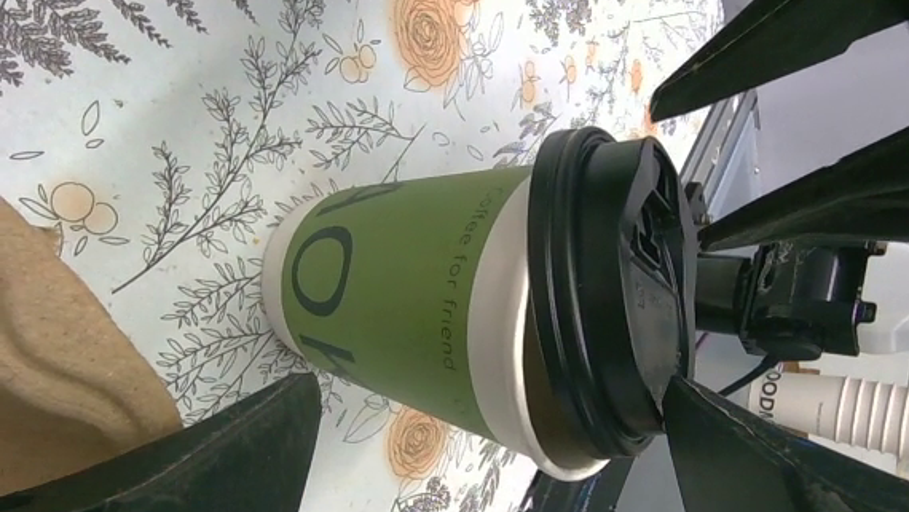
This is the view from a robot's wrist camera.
### how far do I still have to push forward to be even with the black lid @ 611,225
Answer in a sentence.
I'd say 18 millimeters.

### Please find the distance between the brown cup carrier @ 83,397 and the gripper's fingertips. Tell me briefly.
Approximately 82 millimeters.

### Give me the side offset to the black lid @ 611,225, measured from the fingertips. Tell me briefly.
25 millimeters right or so.

